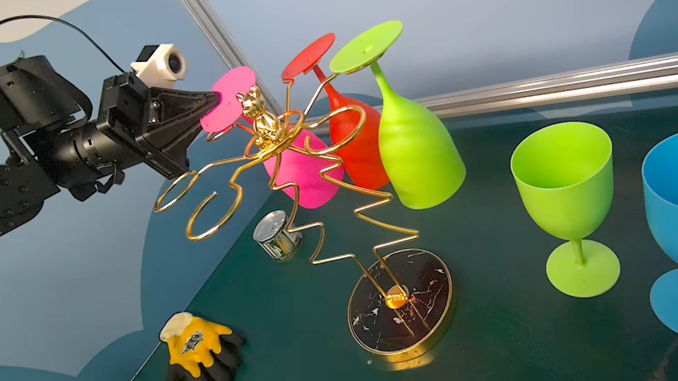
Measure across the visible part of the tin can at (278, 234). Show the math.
Physical size ≈ 9.6 cm
Opposite edges: (262, 218), (296, 252)
Size in pixels = √((296 - 262)² + (252 - 218)²) = 48 px
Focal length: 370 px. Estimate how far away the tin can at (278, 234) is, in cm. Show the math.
Depth = focal length × physical size / size in pixels = 370 × 9.6 / 48 = 74.0 cm
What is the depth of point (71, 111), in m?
0.384
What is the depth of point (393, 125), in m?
0.372
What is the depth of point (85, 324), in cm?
71.9
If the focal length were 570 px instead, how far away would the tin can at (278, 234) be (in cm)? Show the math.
Depth = focal length × physical size / size in pixels = 570 × 9.6 / 48 = 114.0 cm
